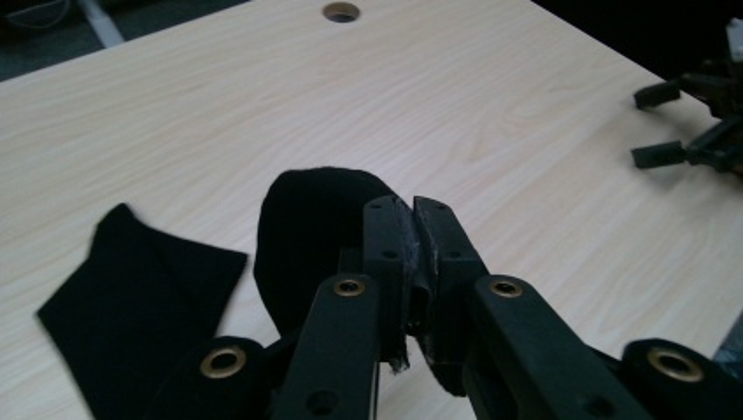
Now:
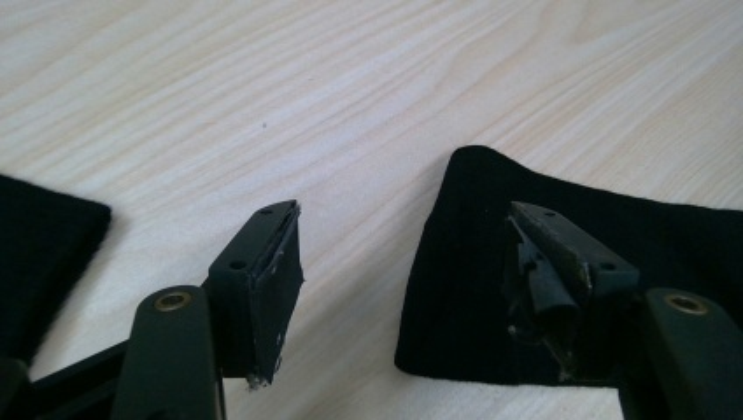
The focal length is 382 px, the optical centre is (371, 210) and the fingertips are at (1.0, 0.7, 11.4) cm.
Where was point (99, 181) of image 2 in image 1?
[248, 238]
